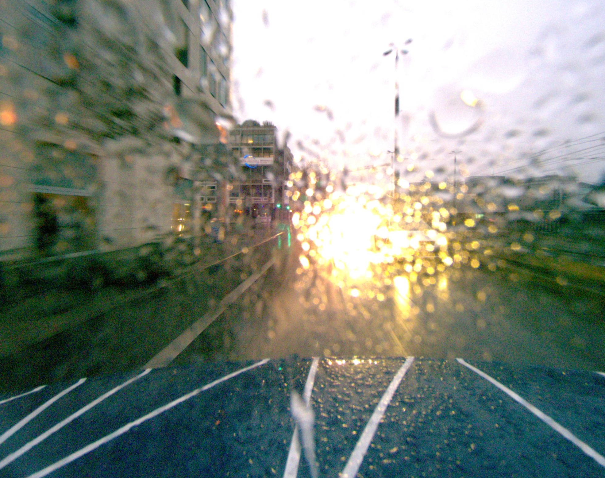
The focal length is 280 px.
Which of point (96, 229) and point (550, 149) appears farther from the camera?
point (550, 149)

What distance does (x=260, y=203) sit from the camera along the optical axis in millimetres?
61963

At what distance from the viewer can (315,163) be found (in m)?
69.7

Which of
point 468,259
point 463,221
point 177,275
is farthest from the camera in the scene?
point 463,221

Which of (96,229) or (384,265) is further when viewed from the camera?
(96,229)

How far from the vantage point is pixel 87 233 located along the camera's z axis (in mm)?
10442

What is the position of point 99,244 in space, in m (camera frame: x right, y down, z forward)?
(-7.30, 0.15, 10.59)

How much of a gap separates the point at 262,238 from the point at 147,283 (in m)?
13.1

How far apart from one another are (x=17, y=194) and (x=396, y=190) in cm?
2048

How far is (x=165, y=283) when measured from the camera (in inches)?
291

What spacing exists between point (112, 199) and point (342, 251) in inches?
370

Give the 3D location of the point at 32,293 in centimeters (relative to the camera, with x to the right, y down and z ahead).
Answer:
(-401, 79, 448)

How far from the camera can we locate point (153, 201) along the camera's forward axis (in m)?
13.6

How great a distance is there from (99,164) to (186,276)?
19.3ft

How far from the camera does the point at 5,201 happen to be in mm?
7494

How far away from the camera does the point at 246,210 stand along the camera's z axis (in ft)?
214

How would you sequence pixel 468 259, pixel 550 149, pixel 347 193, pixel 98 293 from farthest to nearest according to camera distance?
1. pixel 347 193
2. pixel 550 149
3. pixel 468 259
4. pixel 98 293

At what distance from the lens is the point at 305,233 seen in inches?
1709

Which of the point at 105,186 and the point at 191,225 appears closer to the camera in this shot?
the point at 105,186

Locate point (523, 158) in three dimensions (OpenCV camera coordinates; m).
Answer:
(13.11, -4.74, 15.48)

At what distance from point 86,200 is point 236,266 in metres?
5.96

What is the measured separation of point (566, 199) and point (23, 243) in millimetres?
76326

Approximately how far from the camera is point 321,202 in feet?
193
